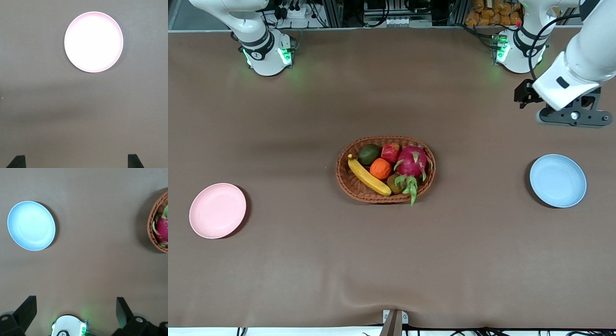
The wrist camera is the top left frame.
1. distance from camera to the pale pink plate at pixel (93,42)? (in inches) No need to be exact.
23 in.
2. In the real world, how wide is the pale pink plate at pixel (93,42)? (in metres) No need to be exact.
0.20 m.
